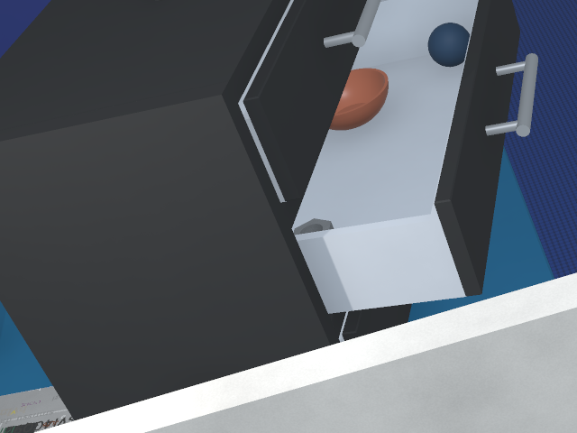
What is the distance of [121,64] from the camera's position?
2.745 ft

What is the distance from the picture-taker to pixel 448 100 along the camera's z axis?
1059mm

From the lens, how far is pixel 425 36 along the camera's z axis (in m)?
1.141

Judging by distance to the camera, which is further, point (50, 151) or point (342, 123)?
point (342, 123)

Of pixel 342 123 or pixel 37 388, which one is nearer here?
pixel 342 123

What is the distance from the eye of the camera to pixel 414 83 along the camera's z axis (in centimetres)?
111.2

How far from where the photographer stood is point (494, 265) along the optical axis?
1.040 m

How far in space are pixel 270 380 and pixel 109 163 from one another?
1.214ft

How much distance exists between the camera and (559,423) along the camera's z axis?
1.481 ft

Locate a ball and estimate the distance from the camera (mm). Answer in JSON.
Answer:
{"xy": [448, 44], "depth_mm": 1083}

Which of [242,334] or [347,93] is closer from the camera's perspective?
[242,334]

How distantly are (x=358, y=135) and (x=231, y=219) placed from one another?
0.305m

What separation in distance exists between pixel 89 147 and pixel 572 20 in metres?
2.207

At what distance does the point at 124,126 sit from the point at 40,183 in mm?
91

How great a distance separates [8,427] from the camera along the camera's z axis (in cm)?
106.0

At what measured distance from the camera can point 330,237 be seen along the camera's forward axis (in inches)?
32.06

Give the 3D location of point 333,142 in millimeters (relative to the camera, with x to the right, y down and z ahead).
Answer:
(42, -70, 1070)

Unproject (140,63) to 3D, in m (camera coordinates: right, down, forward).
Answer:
(-0.108, -0.112, 0.825)
